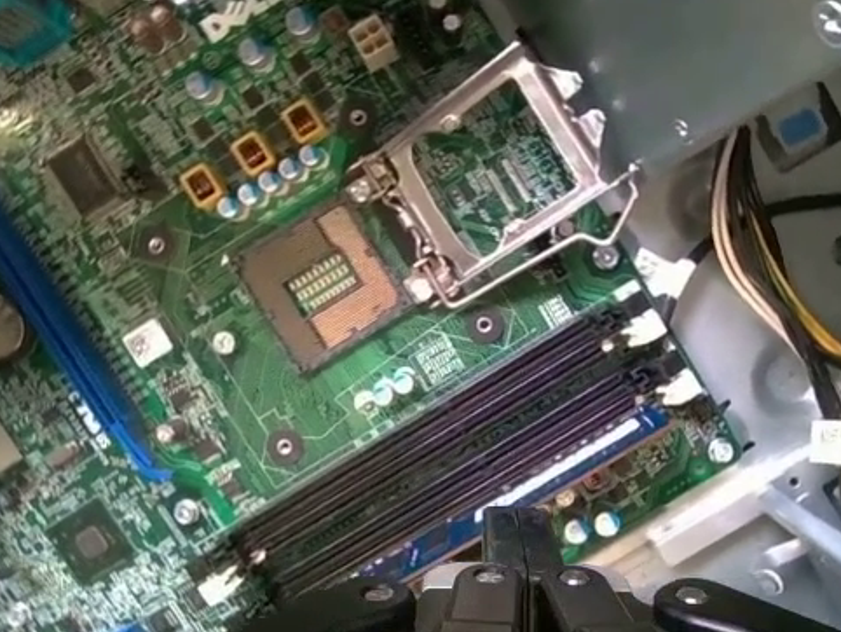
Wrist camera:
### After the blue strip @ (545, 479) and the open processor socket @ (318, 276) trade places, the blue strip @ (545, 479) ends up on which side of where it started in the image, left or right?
Left.

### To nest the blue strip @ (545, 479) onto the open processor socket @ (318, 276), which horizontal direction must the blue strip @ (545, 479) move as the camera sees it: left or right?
Left.

